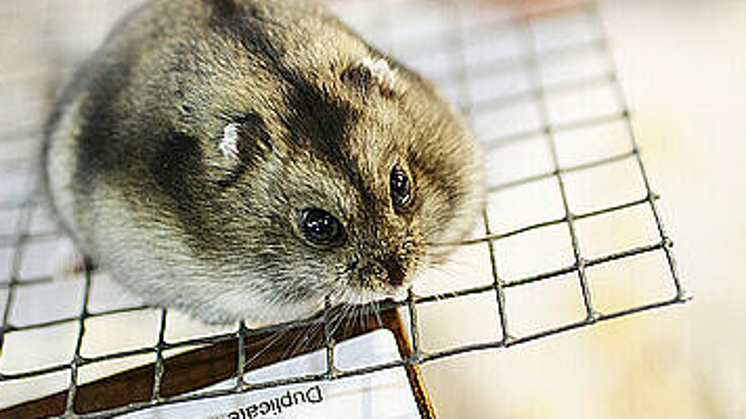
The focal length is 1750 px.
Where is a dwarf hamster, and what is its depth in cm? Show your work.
Position in the image: (256, 158)
Endpoints: (51, 124), (478, 195)
Size in the image = √((478 − 51)² + (195 − 124)²) = 433 px
Real size ≈ 7.1 cm
Distance from the camera = focal length × real size ÷ size in the image = 1750 × 7.1 ÷ 433 = 28.7 cm
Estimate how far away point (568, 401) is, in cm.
36.7
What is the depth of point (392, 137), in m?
0.288
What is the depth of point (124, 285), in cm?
29.5
